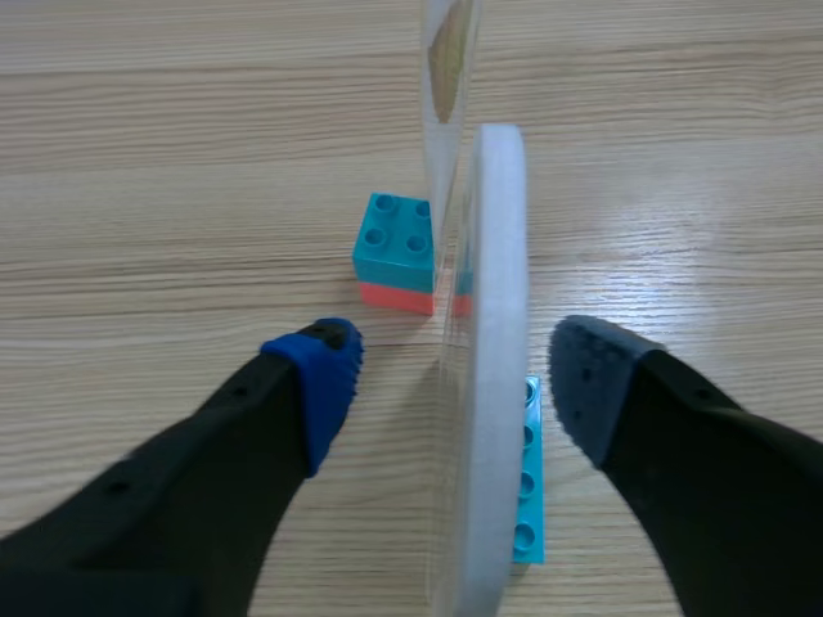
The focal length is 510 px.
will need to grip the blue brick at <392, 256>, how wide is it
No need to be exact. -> about 3 centimeters
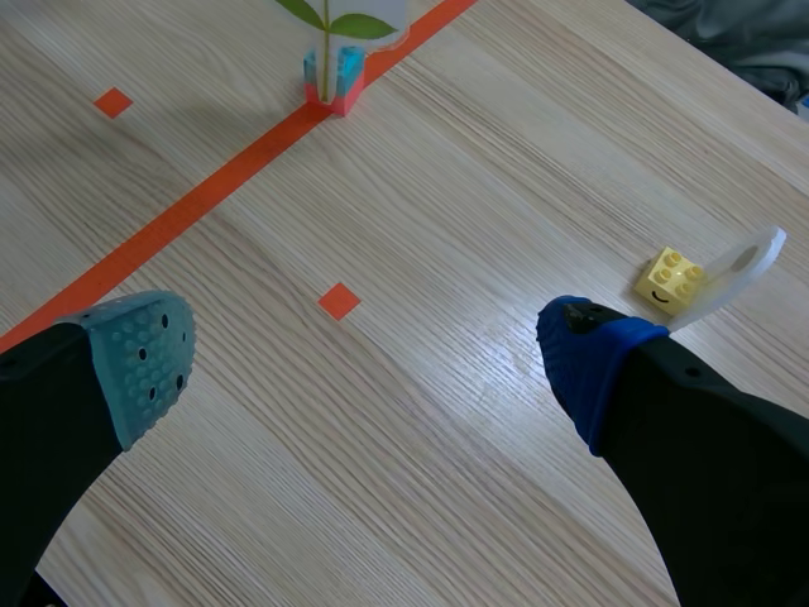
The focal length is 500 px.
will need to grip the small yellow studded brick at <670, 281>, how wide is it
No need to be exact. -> about 4 centimeters
